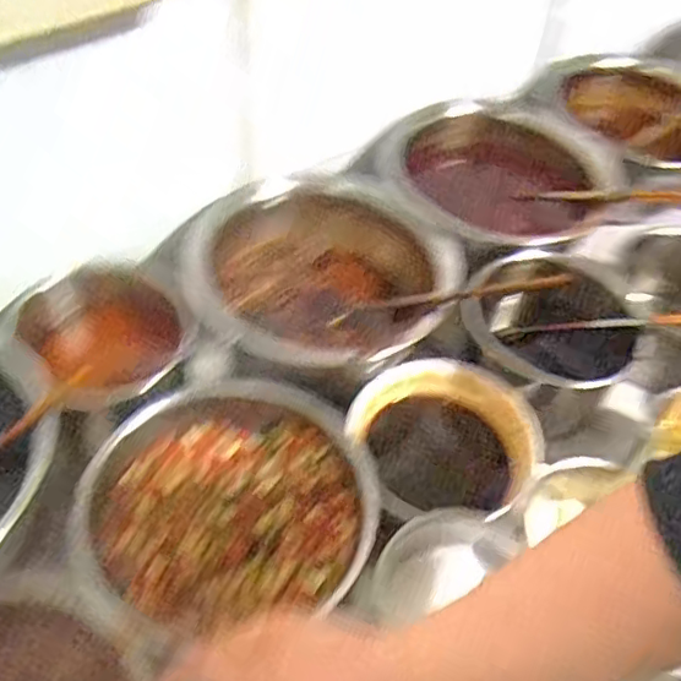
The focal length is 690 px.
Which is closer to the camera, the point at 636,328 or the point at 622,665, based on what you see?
the point at 622,665

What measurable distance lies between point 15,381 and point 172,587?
228 millimetres

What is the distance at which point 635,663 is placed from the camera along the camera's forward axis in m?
0.341

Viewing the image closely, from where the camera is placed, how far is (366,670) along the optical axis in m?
0.377

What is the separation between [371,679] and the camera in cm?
37.5

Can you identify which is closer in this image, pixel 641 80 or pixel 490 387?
pixel 490 387

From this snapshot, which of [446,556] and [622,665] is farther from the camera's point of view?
[446,556]

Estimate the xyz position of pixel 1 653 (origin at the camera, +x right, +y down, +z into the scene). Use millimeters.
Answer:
(-239, 221, 483)

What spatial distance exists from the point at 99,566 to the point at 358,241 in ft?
1.408

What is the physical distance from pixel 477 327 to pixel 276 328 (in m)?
0.233

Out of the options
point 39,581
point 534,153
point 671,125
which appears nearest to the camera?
point 39,581

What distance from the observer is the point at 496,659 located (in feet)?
1.196

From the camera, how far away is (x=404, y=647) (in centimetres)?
37.8

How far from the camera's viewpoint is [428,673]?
0.370 meters

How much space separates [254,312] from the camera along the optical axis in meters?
0.767

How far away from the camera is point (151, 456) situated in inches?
24.39

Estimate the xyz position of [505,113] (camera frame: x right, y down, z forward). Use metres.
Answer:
(0.204, -0.282, 0.850)

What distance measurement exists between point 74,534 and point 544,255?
0.529m

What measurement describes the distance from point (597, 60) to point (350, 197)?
489mm

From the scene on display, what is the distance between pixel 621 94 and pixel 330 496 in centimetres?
74.1

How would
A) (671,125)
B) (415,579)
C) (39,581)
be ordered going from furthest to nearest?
1. (671,125)
2. (415,579)
3. (39,581)

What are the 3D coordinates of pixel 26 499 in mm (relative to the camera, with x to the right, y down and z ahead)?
(-248, 125, 541)

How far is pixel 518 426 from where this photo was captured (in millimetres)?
672
